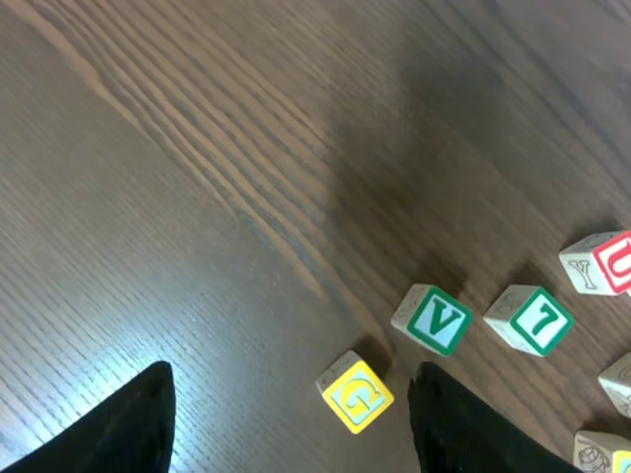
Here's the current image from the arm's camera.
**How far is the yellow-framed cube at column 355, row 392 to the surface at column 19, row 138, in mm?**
approx 253 millimetres

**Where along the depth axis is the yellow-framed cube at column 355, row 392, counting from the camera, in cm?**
Maybe 23.6 centimetres.

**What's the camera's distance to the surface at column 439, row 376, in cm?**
Approximately 8.6 centimetres.

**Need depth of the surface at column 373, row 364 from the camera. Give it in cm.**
Approximately 26.8 centimetres.

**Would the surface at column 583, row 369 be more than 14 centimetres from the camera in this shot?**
yes

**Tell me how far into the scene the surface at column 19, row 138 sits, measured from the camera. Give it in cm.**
Estimated at 25.2 centimetres.

